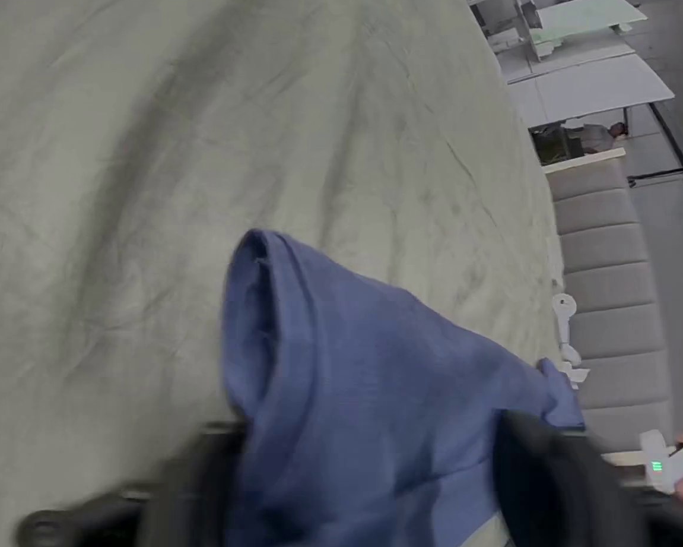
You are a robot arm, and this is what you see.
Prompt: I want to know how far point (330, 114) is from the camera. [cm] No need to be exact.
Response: 15 centimetres

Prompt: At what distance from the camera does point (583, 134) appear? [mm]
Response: 3204 millimetres

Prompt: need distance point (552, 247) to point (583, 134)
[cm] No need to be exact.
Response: 361 centimetres

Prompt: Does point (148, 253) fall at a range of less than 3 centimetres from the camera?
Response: nope

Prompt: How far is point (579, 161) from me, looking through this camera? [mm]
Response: 1094 millimetres

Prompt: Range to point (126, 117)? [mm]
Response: 76 millimetres

